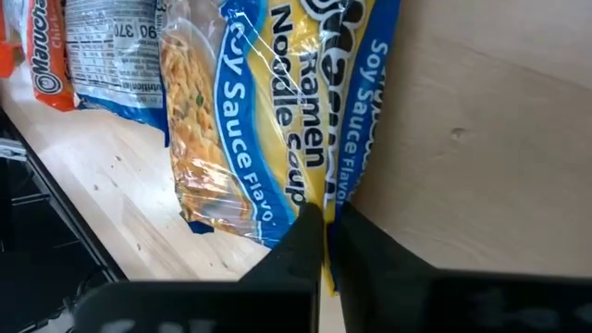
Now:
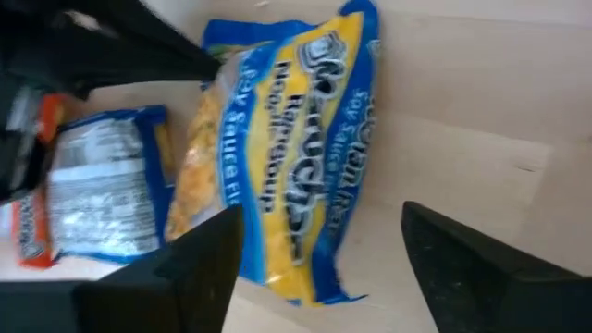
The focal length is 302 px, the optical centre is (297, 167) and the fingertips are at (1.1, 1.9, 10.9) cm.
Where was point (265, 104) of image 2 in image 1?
out of view
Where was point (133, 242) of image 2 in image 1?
[133, 90]
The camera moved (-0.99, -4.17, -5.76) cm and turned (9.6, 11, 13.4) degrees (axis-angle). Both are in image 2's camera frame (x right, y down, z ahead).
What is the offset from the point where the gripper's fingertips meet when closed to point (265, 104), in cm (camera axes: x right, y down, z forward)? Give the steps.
In image 1: out of view, so can't triangulate
Depth ≈ 14.4 cm
Right of the camera = (x − centre x) × depth / focal length = (265 − 297) × 14.4 / 302 = -1.5 cm
Down from the camera = (y − centre y) × depth / focal length = (104 − 167) × 14.4 / 302 = -3.0 cm
From the fingertips = (right, down, depth) − fingertips = (-1.5, -3.0, 14.4) − (1.1, 1.9, 10.9) = (-2.6, -4.9, 3.5) cm
Between the fingers? no
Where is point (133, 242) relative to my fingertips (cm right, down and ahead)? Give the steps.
In image 1: (133, 90)
Lens distortion: small
Corrected for the turn = (133, 90) rotated by (-9.6, -11, -13.4) degrees = (43, 187)
Parallax in x = 43 − 133 = -90 px
Pixels from centre = 43 − 297 = -254 px
Depth = (focal length × move right − pixels from centre × move ahead) / parallax = (302 × (-0.99) − (-254) × (-5.76)) / (-90) = (-298.98 − 1463.04) / (-90) = -1762.02 / (-90) = 19.6 cm
Right of the camera = (x − centre x) × depth / focal length = (133 − 297) × 19.6 / 302 = -10.6 cm
Down from the camera = (y − centre y) × depth / focal length = (242 − 167) × 19.6 / 302 = 4.9 cm
From the fingertips = (right, down, depth) − fingertips = (-10.6, 4.9, 19.6) − (1.1, 1.9, 10.9) = (-11.7, 3.0, 8.7) cm
Between the fingers? no
